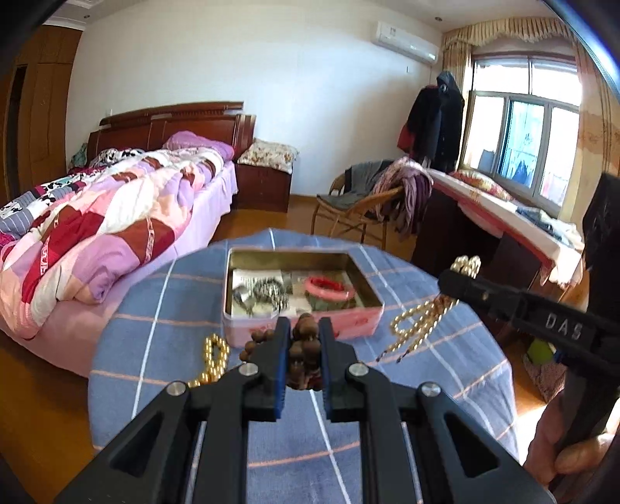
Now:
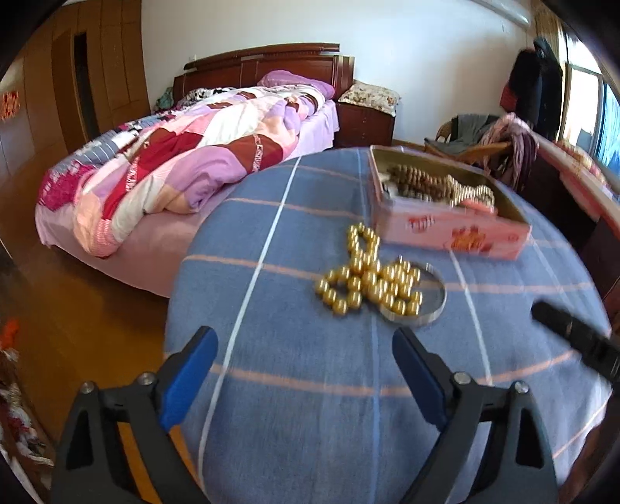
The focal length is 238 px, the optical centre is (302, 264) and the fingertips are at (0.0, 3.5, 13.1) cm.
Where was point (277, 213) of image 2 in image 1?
[151, 328]
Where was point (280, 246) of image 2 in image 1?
[154, 360]
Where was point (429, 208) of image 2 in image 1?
[265, 319]
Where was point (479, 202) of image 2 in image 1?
[334, 288]
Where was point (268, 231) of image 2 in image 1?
[145, 347]
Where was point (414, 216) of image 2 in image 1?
[253, 327]
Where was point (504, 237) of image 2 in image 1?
[351, 323]
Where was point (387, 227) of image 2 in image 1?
[233, 338]
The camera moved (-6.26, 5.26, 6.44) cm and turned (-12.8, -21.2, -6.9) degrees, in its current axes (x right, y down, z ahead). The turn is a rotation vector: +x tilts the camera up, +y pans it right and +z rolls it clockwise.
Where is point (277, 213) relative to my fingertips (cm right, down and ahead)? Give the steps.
Same point in image 1: (151, 328)
Lens distortion: too large to triangulate
Estimated depth ≈ 23.5 cm
Right of the camera = (x - centre x) · depth / focal length = (277 - 302) · 23.5 / 238 = -2.5 cm
Down from the camera = (y - centre y) · depth / focal length = (213 - 264) · 23.5 / 238 = -5.0 cm
From the fingertips = (right, down, depth) - fingertips = (-2.5, -5.0, 23.5) - (0.0, 3.5, 13.1) = (-2.5, -8.5, 10.4) cm
Between the fingers? no
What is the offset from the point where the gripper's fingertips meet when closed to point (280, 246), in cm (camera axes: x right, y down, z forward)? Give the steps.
Same point in image 1: (154, 360)
Lens distortion: too large to triangulate
Estimated depth ≈ 20.3 cm
Right of the camera = (x - centre x) · depth / focal length = (280 - 302) · 20.3 / 238 = -1.9 cm
Down from the camera = (y - centre y) · depth / focal length = (246 - 264) · 20.3 / 238 = -1.5 cm
From the fingertips = (right, down, depth) - fingertips = (-1.9, -1.5, 20.3) - (0.0, 3.5, 13.1) = (-1.9, -5.0, 7.2) cm
Between the fingers? no
